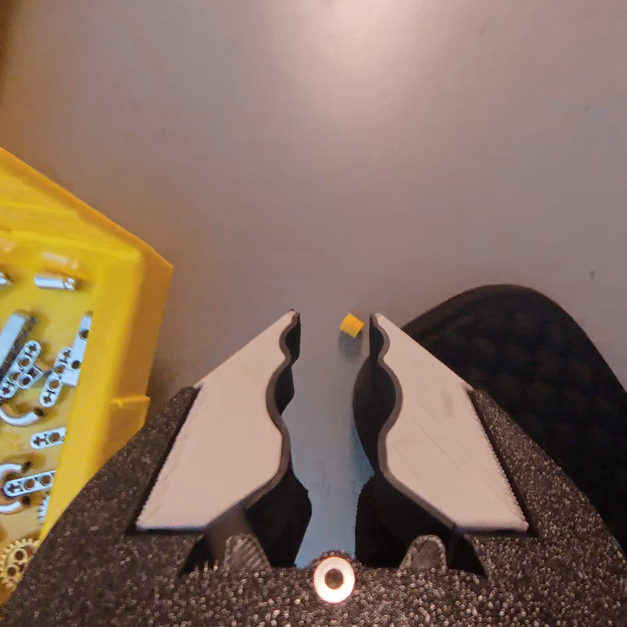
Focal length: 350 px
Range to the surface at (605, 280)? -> approximately 185 millimetres
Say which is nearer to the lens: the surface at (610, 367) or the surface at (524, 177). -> the surface at (610, 367)
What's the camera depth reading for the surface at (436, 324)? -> approximately 171 millimetres
